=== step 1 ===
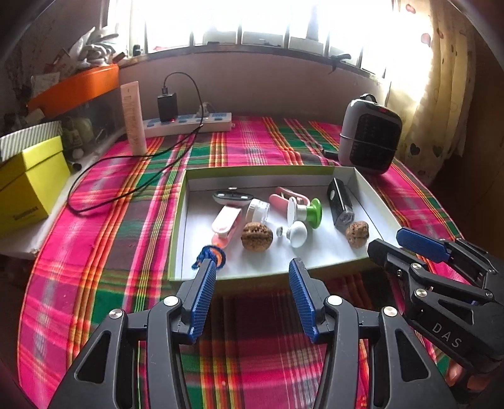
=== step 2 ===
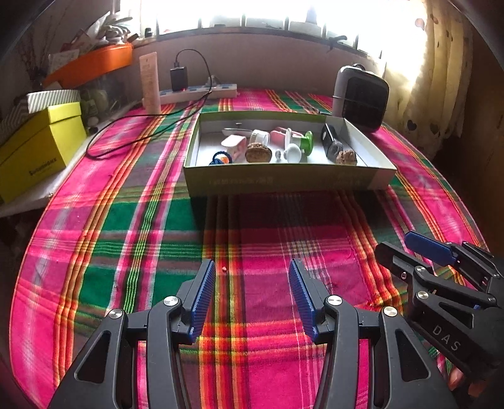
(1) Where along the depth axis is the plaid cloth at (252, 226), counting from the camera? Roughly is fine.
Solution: 0.17 m
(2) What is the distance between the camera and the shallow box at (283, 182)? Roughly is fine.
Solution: 0.19 m
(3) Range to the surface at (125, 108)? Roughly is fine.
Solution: 0.43 m
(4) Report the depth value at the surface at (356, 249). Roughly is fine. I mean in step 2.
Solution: 0.15 m
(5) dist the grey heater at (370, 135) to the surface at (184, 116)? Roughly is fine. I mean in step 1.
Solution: 0.41 m
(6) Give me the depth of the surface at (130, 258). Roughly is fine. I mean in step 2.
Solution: 0.14 m
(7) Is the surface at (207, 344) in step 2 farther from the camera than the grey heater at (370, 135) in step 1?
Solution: no
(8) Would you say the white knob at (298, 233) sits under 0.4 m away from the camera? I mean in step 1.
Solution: yes
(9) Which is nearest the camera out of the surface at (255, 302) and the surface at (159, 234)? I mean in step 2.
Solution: the surface at (255, 302)
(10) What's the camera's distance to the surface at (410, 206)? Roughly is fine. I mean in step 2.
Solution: 0.20 m
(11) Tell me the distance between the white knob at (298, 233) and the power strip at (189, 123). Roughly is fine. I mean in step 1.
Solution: 0.35 m
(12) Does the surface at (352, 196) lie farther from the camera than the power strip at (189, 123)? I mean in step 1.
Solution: no
